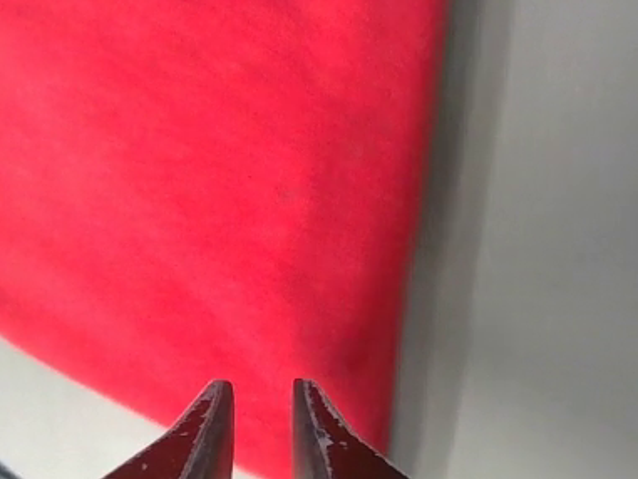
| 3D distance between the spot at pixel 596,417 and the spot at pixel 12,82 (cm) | 19.7 |
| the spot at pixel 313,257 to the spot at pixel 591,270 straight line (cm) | 6.2 |
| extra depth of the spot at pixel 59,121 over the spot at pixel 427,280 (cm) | 4.4 |
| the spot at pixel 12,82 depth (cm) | 21.2 |
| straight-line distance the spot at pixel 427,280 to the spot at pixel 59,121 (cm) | 12.6 |
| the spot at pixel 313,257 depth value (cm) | 16.1 |
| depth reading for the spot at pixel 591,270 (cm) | 13.9 |
